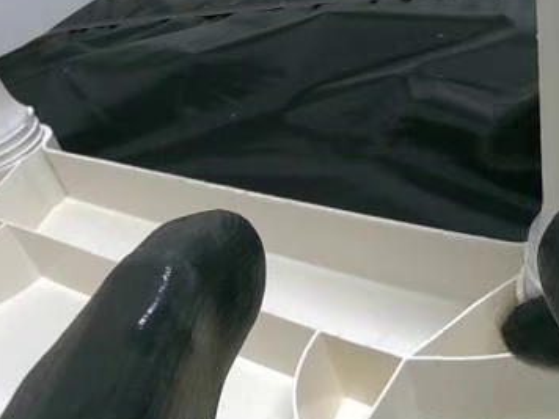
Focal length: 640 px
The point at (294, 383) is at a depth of 185 mm.
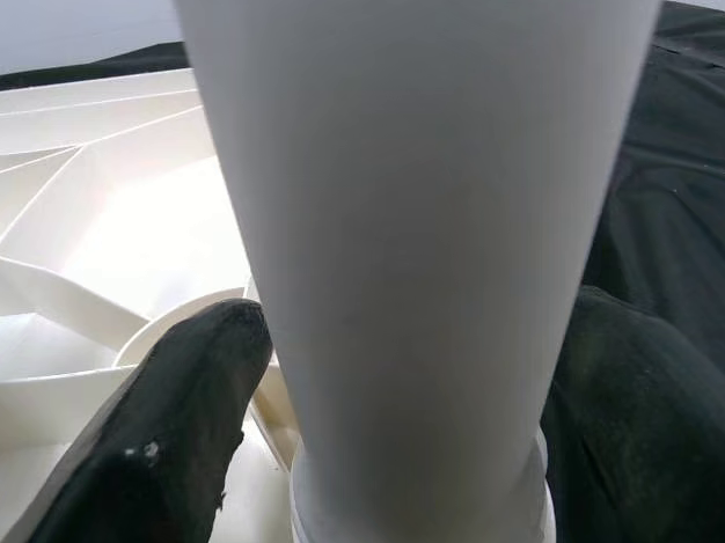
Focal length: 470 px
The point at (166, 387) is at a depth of 63 mm.
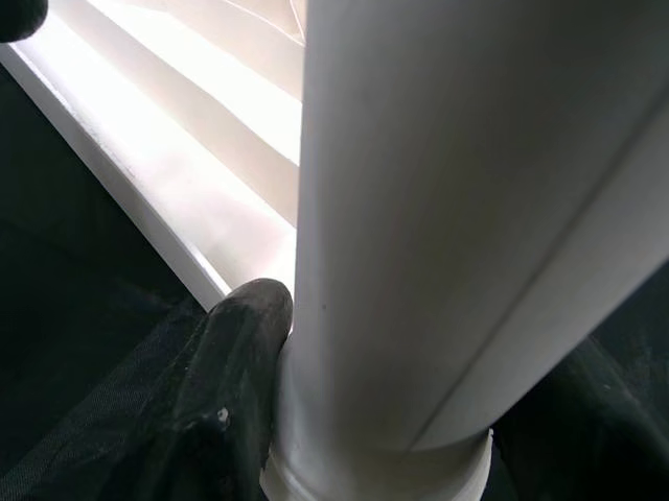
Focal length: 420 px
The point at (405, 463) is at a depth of 66 mm.
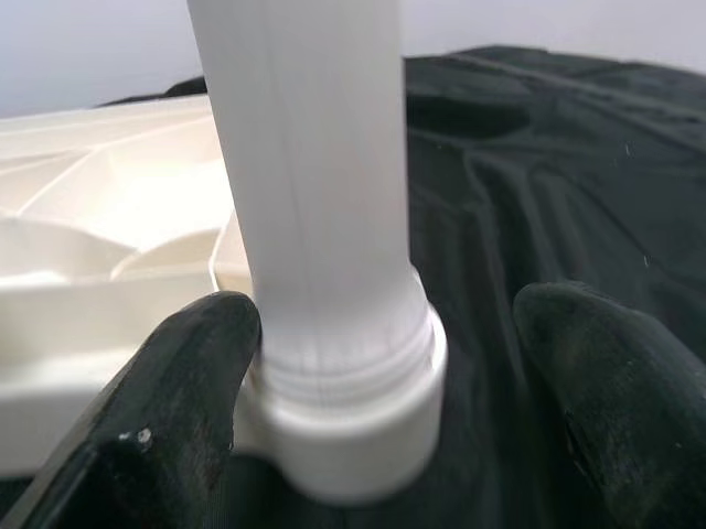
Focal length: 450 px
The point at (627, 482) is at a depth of 64 mm.
